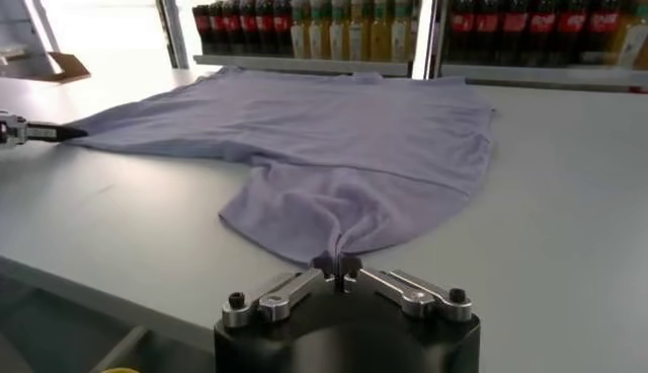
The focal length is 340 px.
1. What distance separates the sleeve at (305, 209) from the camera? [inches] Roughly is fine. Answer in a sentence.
The z-distance from the camera to the sleeve at (305, 209) is 11 inches.
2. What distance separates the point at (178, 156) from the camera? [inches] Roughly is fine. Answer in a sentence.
The z-distance from the camera to the point at (178, 156) is 16 inches.
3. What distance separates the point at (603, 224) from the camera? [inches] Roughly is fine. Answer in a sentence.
The z-distance from the camera to the point at (603, 224) is 11 inches.
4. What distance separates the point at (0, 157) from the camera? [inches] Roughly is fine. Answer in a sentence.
The z-distance from the camera to the point at (0, 157) is 17 inches.
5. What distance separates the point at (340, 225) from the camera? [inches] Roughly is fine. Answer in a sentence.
The z-distance from the camera to the point at (340, 225) is 11 inches.
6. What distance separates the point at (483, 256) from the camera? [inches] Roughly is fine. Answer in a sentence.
The z-distance from the camera to the point at (483, 256) is 10 inches.
